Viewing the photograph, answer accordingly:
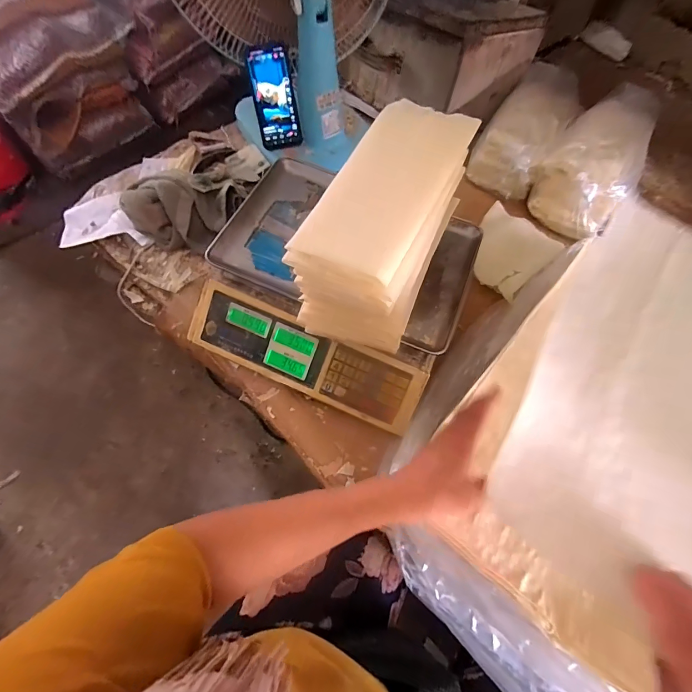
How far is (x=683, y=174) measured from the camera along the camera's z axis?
0.792 meters

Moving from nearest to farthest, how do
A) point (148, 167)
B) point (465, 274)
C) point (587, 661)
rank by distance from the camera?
point (587, 661) < point (465, 274) < point (148, 167)

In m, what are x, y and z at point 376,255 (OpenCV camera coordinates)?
(0.032, -0.094, 0.387)

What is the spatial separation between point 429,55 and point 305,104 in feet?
0.846

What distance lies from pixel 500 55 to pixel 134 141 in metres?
1.295

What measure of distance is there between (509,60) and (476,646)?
3.267 feet

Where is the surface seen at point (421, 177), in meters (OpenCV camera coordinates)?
(0.082, -0.181, 0.400)

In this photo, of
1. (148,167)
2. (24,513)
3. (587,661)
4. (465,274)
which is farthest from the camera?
(24,513)

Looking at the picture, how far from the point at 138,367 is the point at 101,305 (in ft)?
0.808

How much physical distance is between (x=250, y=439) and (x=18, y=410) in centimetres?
61.2

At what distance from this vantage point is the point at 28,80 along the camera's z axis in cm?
107.3

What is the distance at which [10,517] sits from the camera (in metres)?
0.850

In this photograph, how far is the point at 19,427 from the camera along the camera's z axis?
3.116ft

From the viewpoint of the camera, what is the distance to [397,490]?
363 mm

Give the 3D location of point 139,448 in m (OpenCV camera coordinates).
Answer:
(-0.539, 0.268, 0.969)

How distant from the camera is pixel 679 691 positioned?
8.04 inches

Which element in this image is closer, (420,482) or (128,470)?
(420,482)

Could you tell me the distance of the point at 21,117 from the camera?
111.1 cm

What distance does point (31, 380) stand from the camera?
39.92 inches

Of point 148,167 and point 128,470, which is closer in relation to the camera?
point 148,167

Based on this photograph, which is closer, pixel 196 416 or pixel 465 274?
pixel 465 274

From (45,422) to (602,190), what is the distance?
4.403 ft

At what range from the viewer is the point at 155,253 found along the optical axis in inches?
25.61
